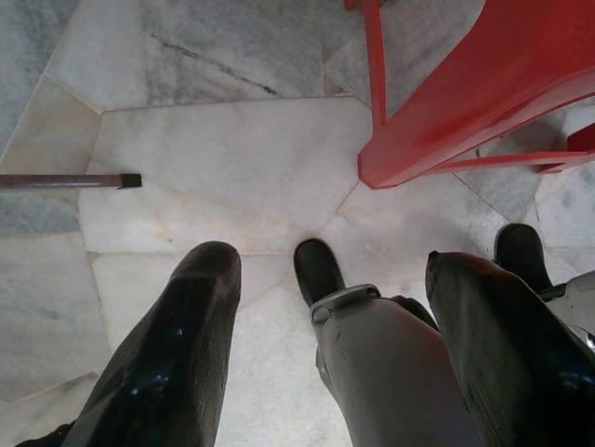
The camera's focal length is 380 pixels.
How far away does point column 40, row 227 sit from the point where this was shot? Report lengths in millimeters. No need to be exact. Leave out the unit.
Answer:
633
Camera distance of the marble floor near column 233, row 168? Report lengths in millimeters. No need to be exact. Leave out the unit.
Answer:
629
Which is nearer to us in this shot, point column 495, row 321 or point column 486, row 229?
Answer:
point column 495, row 321
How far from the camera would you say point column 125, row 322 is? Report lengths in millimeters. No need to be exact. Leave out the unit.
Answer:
636
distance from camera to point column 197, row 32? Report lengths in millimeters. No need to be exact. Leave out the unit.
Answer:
619
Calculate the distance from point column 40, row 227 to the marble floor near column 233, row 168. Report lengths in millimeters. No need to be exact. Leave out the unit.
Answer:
343
